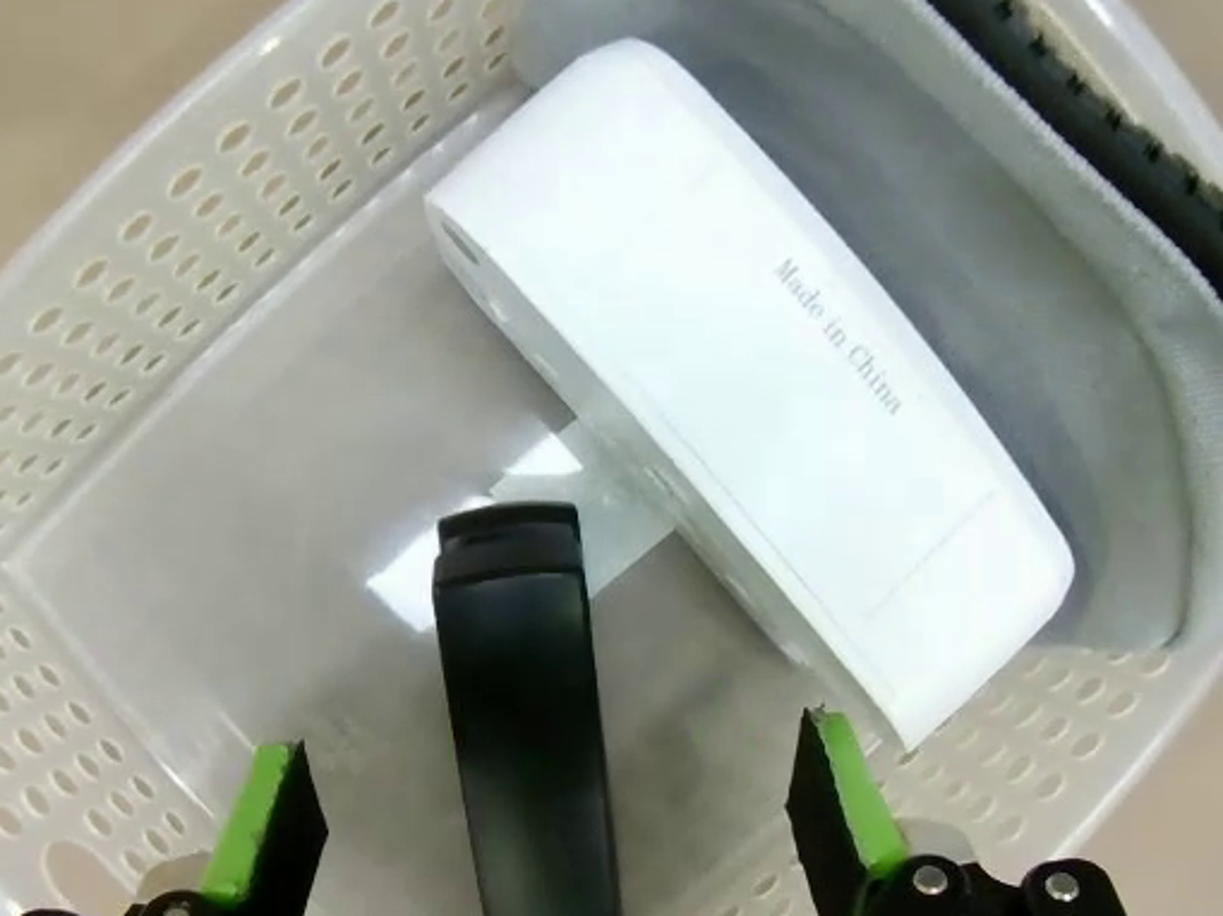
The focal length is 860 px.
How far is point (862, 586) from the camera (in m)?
0.136
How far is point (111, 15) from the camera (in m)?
0.205
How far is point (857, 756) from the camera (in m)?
0.128
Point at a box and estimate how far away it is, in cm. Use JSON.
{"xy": [746, 452], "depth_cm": 13.6}
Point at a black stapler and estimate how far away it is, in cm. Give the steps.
Pixel: (526, 790)
Endpoints: (459, 775), (604, 758)
Size in the image = sqrt((604 - 459)**2 + (775 - 758)**2) = 146 px
Physical size ~ 2.8 cm
Distance = focal length * physical size / size in the image = 860 * 2.8 / 146 = 16.5 cm
